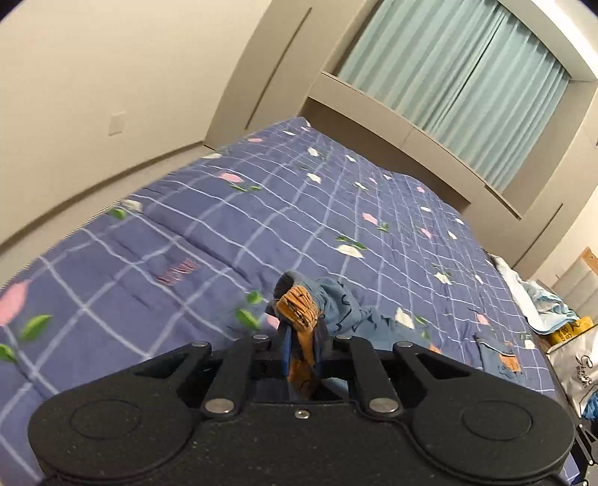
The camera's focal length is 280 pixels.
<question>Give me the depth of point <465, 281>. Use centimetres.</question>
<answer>60.8 centimetres</answer>
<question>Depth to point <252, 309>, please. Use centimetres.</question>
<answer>26.6 centimetres</answer>
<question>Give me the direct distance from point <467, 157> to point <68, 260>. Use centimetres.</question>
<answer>244.0 centimetres</answer>
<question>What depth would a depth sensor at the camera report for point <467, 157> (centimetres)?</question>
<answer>187.9 centimetres</answer>
